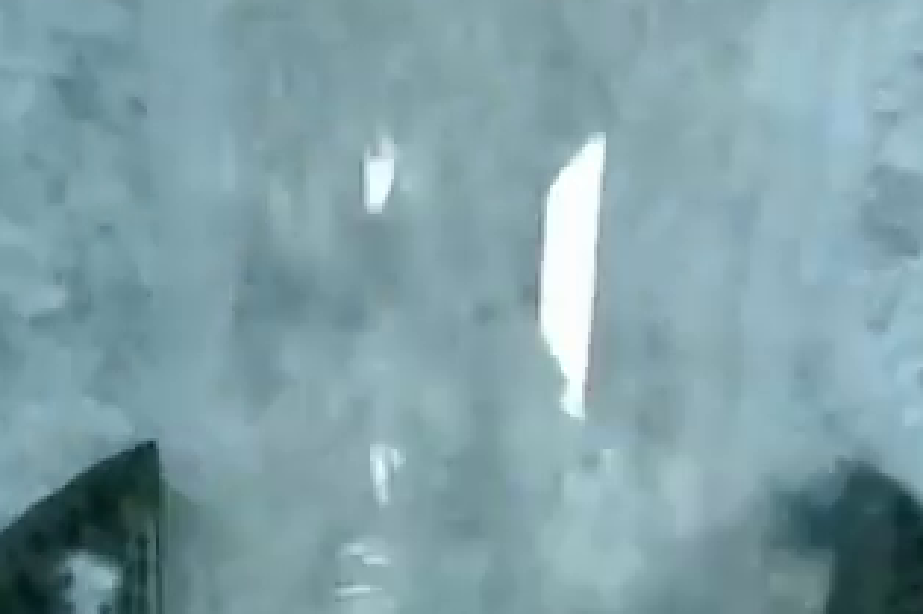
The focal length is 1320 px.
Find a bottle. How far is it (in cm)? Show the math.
Location: (498, 54)
Endpoints: (163, 237), (827, 237)
Size in pixels = 827 − 163 = 664 px
Physical size ≈ 5.5 cm
Depth = focal length × physical size / size in pixels = 1320 × 5.5 / 664 = 10.9 cm
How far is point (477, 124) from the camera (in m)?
0.106
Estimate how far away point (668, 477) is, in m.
0.117
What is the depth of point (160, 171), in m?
0.108
